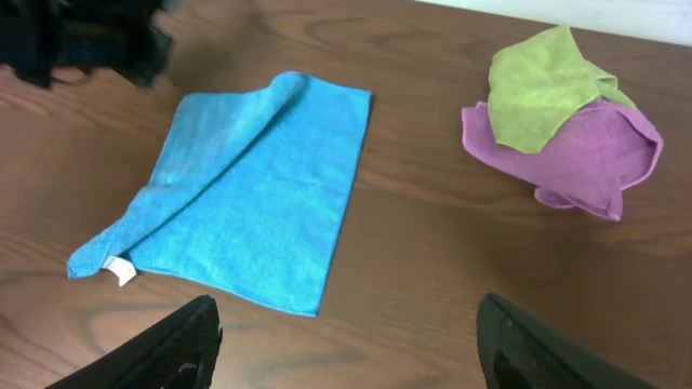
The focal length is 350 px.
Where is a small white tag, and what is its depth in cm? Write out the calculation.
Pixel: (121, 266)
Edges: (109, 257), (129, 279)
Size in the image = √((129 - 109)² + (279 - 257)²) = 30 px
True size ≈ 3.3 cm
Depth = focal length × true size / size in the image = 350 × 3.3 / 30 = 38.5 cm
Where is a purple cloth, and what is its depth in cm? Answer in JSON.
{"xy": [597, 160], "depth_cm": 37.5}
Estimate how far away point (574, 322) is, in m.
0.357
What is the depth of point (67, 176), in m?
0.435
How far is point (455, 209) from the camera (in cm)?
41.1
